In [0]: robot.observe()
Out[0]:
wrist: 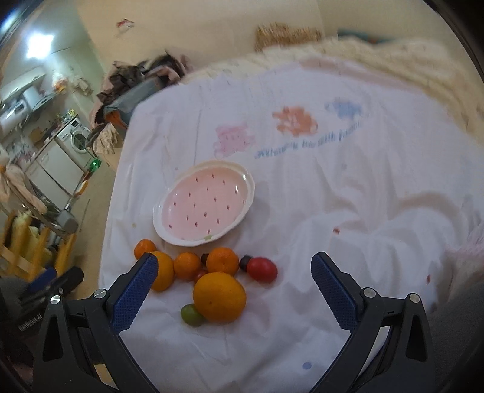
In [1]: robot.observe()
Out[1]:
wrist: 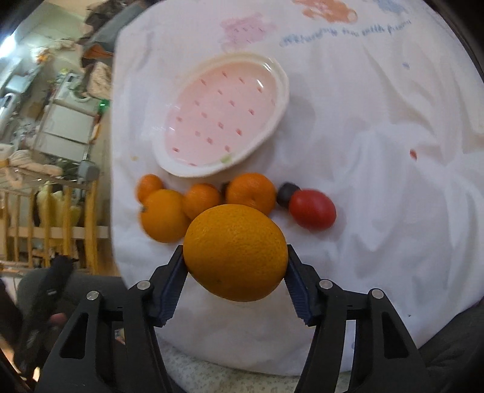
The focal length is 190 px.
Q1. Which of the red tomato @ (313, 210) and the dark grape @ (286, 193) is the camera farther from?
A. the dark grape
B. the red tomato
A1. A

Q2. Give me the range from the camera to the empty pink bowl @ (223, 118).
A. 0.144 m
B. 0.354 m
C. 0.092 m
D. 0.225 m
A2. D

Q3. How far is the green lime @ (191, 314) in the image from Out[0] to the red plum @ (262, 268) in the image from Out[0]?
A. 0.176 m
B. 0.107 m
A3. B

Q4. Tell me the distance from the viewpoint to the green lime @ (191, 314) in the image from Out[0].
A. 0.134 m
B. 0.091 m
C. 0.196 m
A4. C

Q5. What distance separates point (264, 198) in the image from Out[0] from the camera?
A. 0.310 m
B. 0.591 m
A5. A

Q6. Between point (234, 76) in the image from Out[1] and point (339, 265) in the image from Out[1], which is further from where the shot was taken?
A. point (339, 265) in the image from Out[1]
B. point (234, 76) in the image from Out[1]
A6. B

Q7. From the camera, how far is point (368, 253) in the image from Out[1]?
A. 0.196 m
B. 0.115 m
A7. B

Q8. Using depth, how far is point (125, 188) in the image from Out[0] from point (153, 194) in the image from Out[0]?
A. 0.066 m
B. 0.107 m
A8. B

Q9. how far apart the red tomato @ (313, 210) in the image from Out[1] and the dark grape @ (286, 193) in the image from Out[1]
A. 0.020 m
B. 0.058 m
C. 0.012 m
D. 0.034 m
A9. D

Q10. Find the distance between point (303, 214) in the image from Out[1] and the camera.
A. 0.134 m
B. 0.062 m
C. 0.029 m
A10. A

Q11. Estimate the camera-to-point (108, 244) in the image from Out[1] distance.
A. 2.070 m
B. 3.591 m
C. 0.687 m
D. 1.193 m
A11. D

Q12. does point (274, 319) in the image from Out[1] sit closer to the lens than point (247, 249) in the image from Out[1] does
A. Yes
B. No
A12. B

